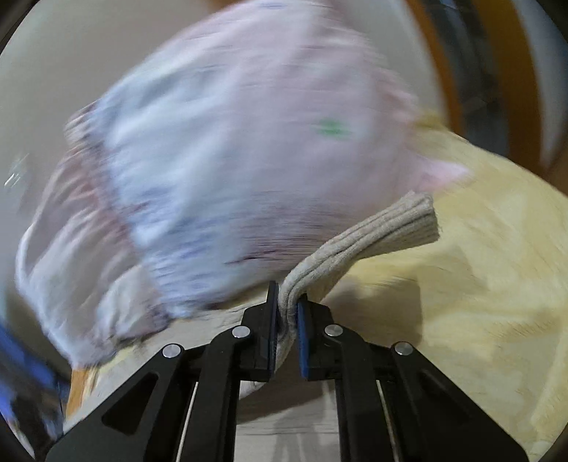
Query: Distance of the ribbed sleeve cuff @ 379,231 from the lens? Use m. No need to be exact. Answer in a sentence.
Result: Looking through the camera, the ribbed sleeve cuff @ 379,231 is about 0.10 m away.
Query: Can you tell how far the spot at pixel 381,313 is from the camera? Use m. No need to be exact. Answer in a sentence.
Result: From where the picture was taken, the spot at pixel 381,313 is about 0.17 m away.
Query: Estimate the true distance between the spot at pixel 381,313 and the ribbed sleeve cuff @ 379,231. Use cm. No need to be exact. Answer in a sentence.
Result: The distance from the spot at pixel 381,313 to the ribbed sleeve cuff @ 379,231 is 10 cm.
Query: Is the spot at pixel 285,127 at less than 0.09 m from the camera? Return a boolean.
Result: False
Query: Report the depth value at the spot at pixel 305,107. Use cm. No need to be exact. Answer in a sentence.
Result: From the lens, the spot at pixel 305,107 is about 20 cm away.
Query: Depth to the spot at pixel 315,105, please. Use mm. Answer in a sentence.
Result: The spot at pixel 315,105 has a depth from the camera of 204 mm.
